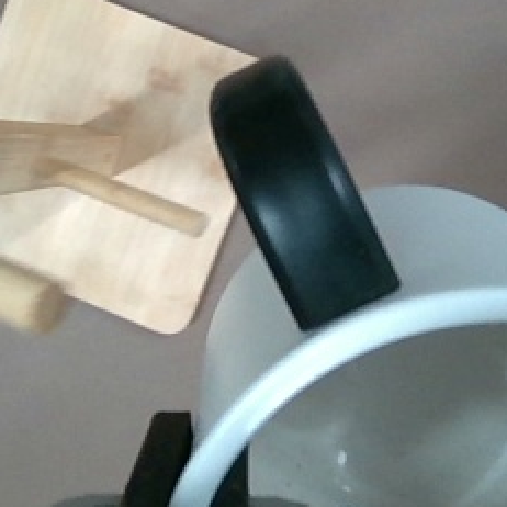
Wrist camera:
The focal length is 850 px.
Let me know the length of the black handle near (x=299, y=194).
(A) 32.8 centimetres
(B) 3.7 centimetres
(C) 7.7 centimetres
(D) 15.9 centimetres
(B) 3.7 centimetres

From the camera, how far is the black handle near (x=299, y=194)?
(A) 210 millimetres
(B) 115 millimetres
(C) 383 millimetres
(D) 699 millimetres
(B) 115 millimetres

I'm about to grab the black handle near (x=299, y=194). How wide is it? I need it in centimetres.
1.5 centimetres

